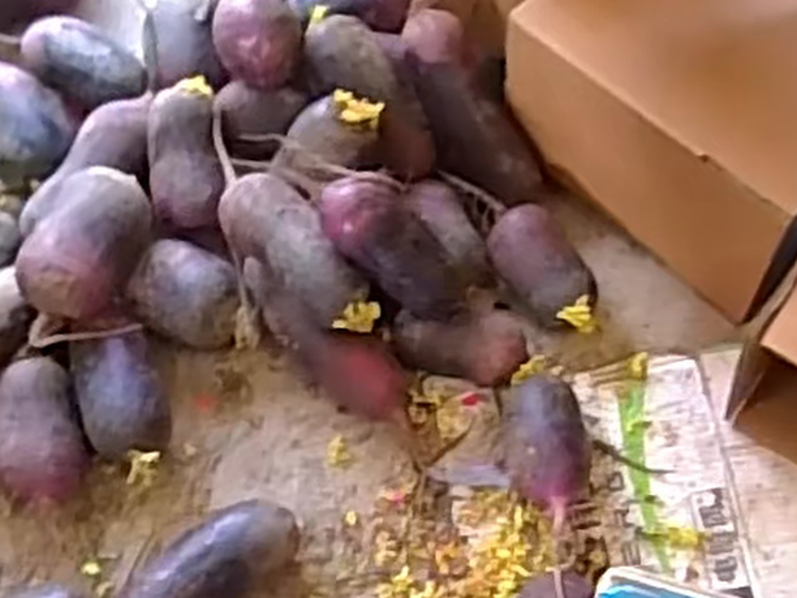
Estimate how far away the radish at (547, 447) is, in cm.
75.4
